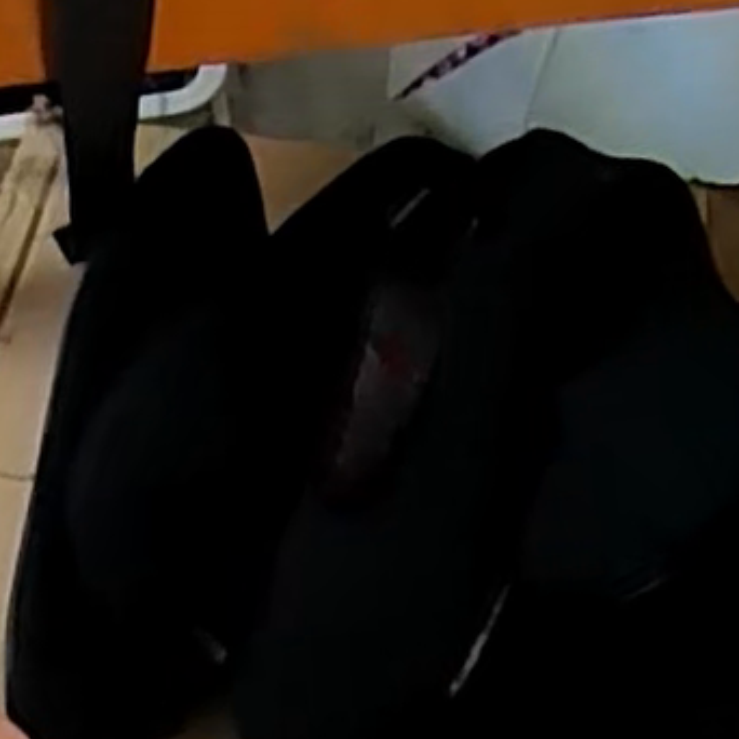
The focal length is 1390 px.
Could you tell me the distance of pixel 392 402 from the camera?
1.780ft

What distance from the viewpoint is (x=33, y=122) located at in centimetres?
72.0

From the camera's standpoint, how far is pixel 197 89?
28.64 inches

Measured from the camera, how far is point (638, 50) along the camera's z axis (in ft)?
2.90

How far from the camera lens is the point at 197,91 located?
0.73 meters

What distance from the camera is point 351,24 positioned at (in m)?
0.48

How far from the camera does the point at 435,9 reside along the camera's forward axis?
1.554 feet

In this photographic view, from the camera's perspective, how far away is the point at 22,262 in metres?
0.68

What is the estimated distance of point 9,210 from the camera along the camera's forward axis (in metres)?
0.69
